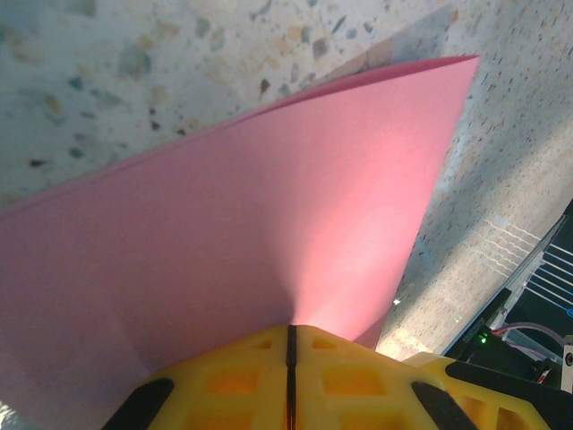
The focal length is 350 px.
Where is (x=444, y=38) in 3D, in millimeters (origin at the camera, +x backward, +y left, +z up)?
(-77, -35, 39)

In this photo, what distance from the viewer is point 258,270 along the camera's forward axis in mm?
70

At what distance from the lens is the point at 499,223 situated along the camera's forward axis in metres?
0.22

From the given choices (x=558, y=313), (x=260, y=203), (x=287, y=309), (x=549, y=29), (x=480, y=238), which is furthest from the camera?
(x=558, y=313)

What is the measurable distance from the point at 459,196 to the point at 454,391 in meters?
0.07

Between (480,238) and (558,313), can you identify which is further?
(558,313)

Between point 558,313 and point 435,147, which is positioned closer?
point 435,147

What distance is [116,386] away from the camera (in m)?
0.06

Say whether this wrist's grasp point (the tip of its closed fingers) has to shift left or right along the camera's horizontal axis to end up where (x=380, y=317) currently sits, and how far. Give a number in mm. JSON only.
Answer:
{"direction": "right", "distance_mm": 36}

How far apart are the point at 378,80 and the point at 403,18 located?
1.3cm

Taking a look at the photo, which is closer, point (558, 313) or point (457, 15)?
point (457, 15)

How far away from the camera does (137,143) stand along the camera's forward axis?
0.141 ft

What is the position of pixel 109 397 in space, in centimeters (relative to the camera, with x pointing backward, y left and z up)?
(-6.2, 3.2, -3.3)

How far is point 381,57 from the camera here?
0.07 metres

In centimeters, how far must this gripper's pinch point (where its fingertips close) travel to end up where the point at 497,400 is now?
7.8

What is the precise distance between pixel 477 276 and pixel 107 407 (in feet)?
0.90

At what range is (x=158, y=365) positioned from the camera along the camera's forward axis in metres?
0.07

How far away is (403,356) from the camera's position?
0.23 m

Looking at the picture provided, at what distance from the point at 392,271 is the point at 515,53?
79 millimetres

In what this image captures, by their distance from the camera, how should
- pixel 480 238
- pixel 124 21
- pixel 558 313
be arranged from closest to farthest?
pixel 124 21 → pixel 480 238 → pixel 558 313

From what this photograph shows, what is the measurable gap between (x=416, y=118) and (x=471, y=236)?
135 millimetres

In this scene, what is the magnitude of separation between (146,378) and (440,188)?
0.345ft

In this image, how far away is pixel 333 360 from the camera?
0.228ft

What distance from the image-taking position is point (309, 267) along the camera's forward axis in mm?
82

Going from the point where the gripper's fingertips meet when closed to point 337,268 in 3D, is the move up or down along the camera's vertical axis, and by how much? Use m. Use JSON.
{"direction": "up", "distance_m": 0.020}

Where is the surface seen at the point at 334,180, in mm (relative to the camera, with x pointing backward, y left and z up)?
(-71, -10, 7)

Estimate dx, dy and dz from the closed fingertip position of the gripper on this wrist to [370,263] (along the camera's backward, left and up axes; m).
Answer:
(-0.012, -0.024, 0.019)
